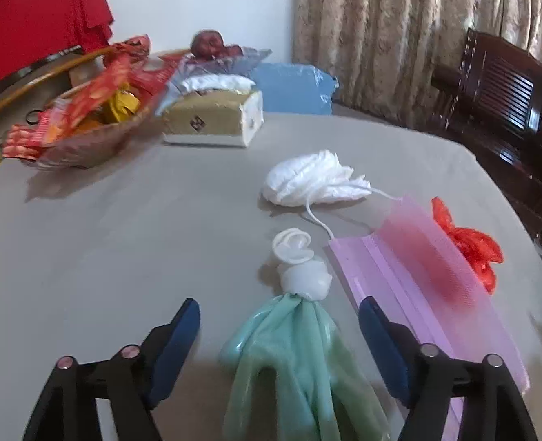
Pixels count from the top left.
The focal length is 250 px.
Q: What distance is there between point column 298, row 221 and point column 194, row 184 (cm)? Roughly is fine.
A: ~11 centimeters.
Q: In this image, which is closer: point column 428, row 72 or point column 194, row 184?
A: Point column 194, row 184.
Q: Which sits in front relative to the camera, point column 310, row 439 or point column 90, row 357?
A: Point column 310, row 439.
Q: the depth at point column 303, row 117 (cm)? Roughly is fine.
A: ~37 centimeters.
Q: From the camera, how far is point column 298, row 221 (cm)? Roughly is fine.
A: ~20 centimeters.
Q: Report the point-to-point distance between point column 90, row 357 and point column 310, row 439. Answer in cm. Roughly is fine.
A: ~14 centimeters.
